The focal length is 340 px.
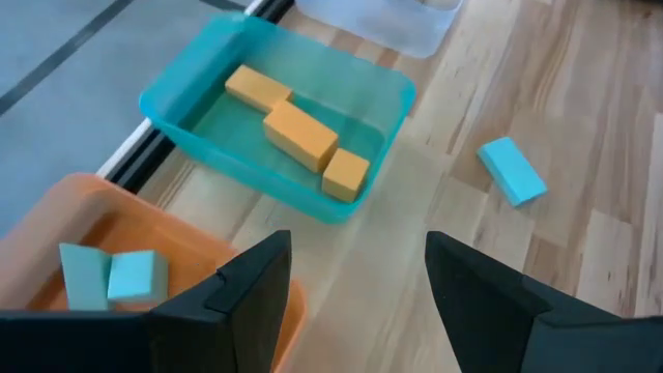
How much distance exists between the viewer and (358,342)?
24.5 cm

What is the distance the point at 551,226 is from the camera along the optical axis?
28.8 cm

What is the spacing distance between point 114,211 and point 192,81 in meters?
0.13

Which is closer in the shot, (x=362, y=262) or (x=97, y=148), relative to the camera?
(x=362, y=262)

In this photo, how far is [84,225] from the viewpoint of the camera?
0.25 metres

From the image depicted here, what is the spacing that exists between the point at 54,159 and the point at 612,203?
161.9 centimetres

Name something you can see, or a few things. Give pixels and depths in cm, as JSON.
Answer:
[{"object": "orange tray", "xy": [125, 222], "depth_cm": 27.1}]

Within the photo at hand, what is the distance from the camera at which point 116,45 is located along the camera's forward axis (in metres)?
1.49

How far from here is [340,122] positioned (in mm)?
325

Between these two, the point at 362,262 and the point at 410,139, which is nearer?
the point at 362,262

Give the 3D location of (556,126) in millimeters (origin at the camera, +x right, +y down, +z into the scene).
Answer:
(223, -63, 332)

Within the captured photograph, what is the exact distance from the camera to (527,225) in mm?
288

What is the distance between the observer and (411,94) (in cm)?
26.2

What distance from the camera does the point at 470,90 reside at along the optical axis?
0.35m

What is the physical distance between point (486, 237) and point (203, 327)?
276mm

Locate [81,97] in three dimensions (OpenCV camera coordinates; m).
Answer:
(-1.042, -0.378, 1.369)

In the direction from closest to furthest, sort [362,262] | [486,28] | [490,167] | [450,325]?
1. [450,325]
2. [362,262]
3. [490,167]
4. [486,28]

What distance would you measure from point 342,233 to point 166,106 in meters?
0.18
